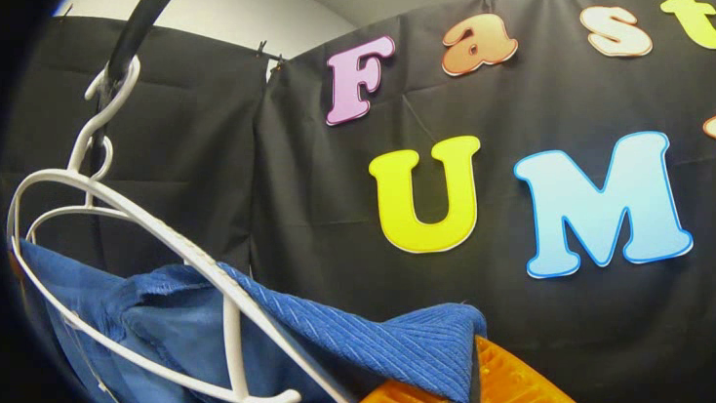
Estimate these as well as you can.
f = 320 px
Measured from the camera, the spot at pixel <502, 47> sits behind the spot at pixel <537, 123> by 97 mm.
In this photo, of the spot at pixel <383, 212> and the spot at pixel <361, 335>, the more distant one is the spot at pixel <383, 212>.
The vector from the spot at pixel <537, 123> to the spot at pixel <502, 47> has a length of 318 mm.
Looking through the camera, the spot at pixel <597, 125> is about 531 mm away.
